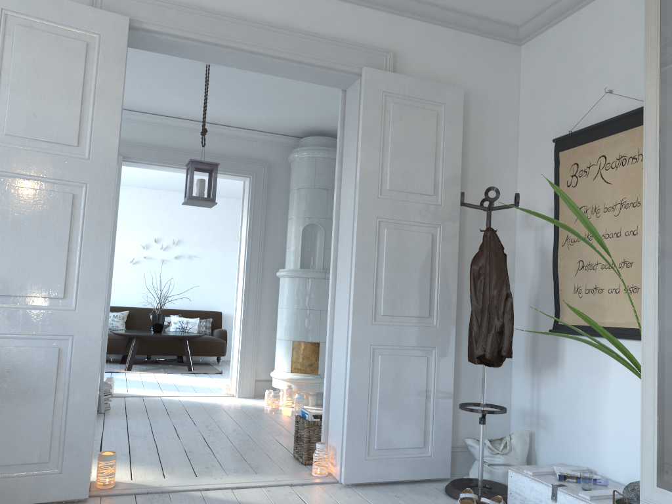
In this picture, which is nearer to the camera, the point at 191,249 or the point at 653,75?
the point at 653,75

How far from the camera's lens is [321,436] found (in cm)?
361

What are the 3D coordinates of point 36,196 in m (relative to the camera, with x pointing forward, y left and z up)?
(2.65, 1.37, 0.30)

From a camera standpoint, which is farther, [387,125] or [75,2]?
[387,125]

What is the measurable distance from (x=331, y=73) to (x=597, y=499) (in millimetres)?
2556

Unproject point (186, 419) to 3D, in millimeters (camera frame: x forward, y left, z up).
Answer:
(4746, 1223, -1281)

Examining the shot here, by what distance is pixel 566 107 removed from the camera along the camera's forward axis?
3.39m

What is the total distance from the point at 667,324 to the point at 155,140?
486 cm

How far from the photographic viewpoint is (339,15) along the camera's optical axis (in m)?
3.38

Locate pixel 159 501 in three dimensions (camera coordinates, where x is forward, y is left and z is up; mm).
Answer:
(2779, 842, -1138)

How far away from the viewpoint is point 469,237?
3608 mm

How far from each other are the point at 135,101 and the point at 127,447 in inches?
129

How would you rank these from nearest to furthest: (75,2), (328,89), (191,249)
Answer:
(75,2)
(328,89)
(191,249)

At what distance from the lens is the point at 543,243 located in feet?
11.4

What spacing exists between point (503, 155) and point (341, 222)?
1.15 m

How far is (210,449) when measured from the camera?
151 inches

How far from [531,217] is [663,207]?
171 centimetres

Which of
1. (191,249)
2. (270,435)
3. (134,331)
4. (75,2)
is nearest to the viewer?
(75,2)

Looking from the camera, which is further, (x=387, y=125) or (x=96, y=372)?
(x=387, y=125)

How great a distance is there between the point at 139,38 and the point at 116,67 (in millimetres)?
295

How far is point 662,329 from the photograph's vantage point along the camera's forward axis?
4386 mm

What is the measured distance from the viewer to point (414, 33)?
11.7 ft

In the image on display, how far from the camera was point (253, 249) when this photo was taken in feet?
20.2
